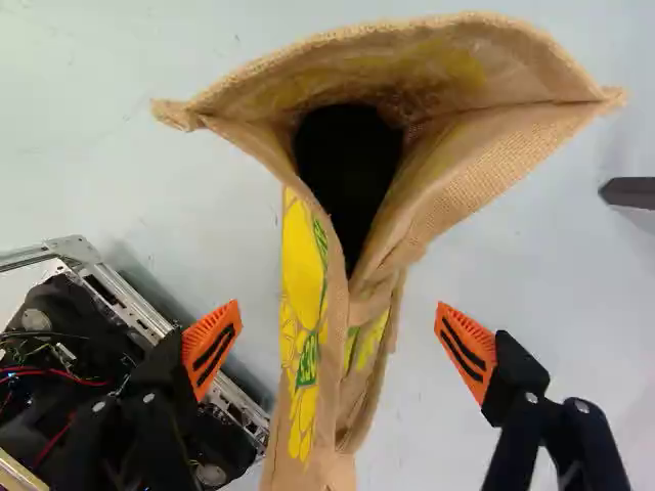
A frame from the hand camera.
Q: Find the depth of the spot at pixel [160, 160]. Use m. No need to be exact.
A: 0.43 m
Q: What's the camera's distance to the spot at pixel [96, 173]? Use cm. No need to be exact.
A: 43 cm
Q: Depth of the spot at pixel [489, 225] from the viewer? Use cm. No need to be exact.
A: 43 cm
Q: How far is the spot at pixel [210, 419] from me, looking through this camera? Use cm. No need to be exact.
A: 44 cm
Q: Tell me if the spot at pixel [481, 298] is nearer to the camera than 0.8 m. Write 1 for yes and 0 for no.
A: 1
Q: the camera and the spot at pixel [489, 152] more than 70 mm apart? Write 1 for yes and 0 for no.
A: 1
